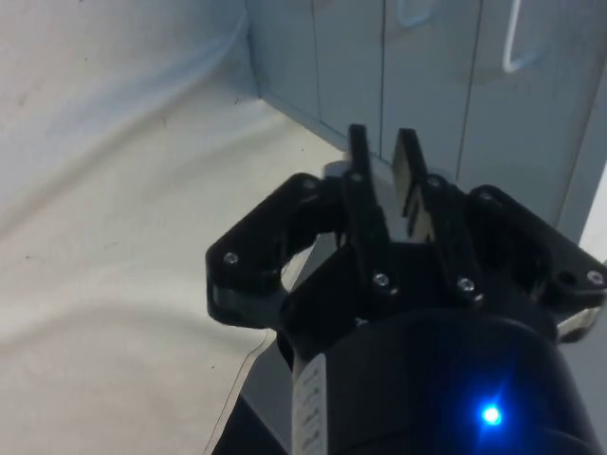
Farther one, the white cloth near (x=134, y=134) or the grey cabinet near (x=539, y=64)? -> The white cloth
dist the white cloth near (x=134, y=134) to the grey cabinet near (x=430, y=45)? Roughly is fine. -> 275 millimeters
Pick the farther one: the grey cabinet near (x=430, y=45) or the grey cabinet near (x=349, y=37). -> The grey cabinet near (x=349, y=37)
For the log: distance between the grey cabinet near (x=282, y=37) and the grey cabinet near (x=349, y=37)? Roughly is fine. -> 95 millimeters
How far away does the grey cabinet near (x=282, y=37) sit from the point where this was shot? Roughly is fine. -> 485 millimeters
